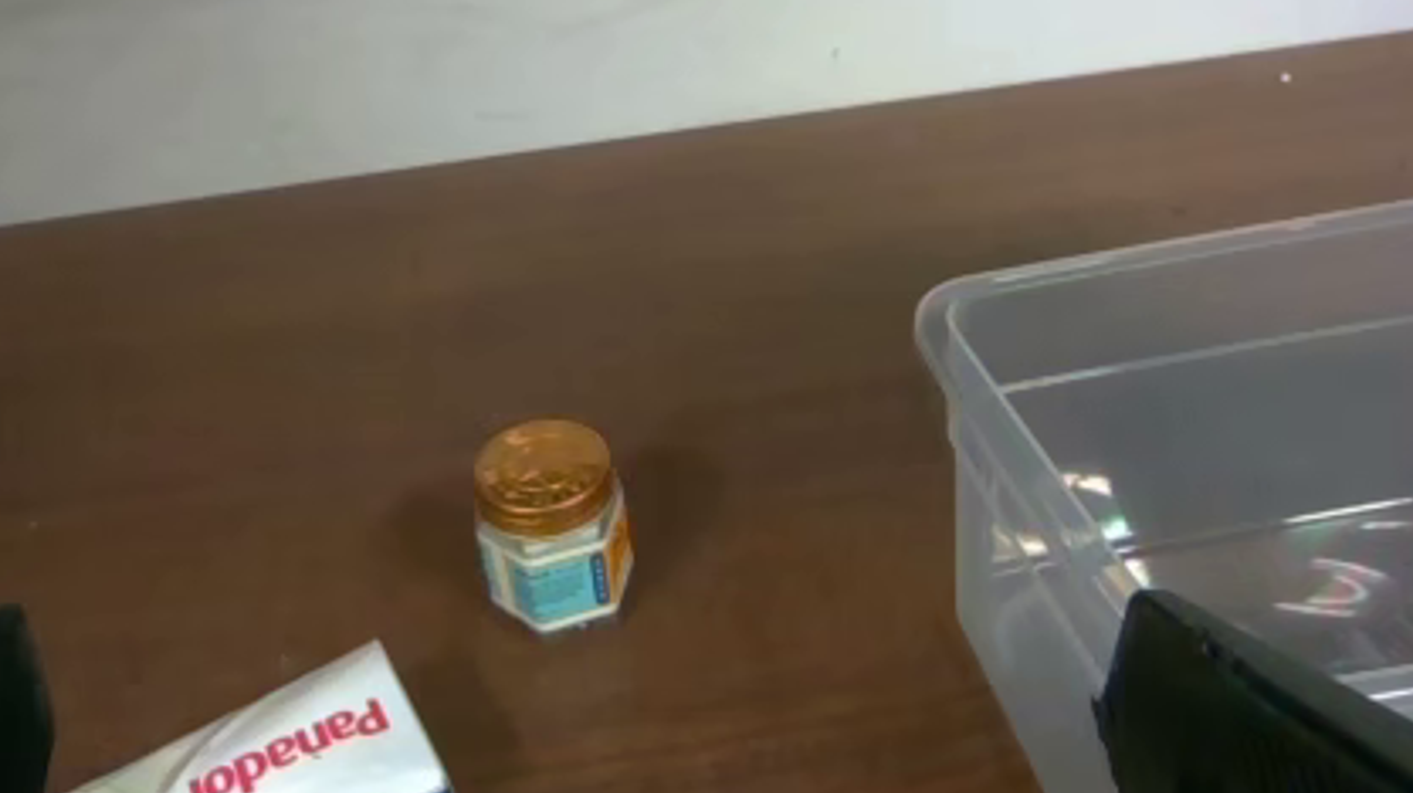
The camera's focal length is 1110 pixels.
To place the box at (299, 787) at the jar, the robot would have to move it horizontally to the right in the image.
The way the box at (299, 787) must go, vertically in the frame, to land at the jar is up.
